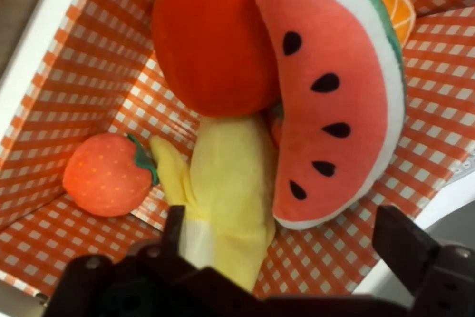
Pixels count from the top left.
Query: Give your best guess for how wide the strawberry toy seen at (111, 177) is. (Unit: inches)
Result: Maybe 2.1 in.
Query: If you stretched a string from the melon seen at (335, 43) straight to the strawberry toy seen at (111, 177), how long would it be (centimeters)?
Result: ~14.0 cm
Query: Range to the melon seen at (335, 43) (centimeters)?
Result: About 13.5 cm.
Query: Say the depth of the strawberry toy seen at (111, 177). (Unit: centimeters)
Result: That's 20.8 cm.
